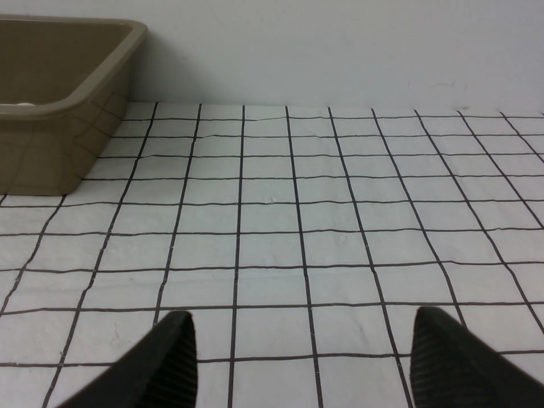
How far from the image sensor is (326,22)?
0.534 metres

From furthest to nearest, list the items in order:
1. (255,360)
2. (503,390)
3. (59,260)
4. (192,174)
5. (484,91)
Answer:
(484,91) > (192,174) > (59,260) > (255,360) > (503,390)

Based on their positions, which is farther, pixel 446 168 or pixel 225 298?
pixel 446 168

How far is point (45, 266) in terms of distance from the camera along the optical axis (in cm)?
36.2

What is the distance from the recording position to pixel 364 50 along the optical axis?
550 millimetres

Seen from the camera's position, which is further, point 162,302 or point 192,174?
point 192,174

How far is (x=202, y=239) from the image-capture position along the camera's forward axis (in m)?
0.387

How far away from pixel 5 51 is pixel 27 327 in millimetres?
350

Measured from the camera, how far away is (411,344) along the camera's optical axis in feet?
1.007

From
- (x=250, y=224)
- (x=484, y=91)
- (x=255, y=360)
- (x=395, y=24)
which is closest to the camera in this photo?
(x=255, y=360)

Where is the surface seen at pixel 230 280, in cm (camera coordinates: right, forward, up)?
(-2.8, 35.1, -5.2)

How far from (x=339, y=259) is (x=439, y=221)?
0.098 meters

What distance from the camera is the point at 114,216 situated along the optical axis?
1.347 feet

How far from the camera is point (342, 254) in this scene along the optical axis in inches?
14.73

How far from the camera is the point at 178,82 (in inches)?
22.70

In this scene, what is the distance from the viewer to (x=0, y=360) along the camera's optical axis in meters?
0.296

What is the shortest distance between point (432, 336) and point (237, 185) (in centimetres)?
35.7

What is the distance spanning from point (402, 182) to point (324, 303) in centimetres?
17.2

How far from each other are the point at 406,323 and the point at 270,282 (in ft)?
0.306

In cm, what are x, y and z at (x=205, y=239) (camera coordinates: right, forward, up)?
(-5.0, 38.8, -2.7)

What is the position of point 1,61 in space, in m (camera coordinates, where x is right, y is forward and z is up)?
(-0.282, 0.551, 0.149)

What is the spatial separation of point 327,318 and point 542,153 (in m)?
0.324

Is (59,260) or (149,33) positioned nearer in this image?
(59,260)
